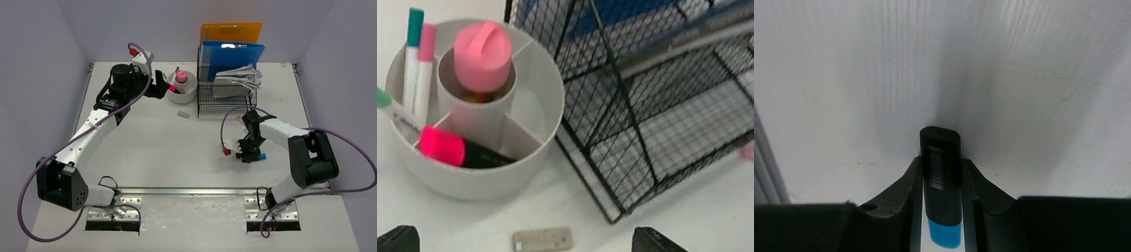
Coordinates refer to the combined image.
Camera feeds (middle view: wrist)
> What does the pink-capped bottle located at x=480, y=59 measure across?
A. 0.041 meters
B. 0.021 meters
A.
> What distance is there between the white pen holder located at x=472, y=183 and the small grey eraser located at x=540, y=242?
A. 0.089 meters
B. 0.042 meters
A.
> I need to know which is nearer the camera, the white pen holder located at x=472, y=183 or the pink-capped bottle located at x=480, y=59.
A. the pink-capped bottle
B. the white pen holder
A.
